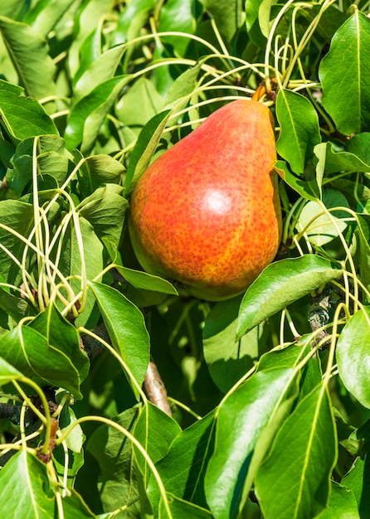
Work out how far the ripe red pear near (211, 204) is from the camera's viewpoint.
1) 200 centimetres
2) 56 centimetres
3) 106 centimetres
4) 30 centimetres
2) 56 centimetres
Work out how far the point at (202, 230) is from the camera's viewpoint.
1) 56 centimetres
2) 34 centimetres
1) 56 centimetres
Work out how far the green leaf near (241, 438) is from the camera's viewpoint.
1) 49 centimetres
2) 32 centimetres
1) 49 centimetres
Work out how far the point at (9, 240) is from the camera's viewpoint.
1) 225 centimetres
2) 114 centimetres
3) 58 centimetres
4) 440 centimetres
3) 58 centimetres
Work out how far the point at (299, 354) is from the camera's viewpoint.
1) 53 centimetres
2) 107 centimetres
1) 53 centimetres
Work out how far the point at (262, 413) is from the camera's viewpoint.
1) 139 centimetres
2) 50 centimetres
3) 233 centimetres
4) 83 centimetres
2) 50 centimetres
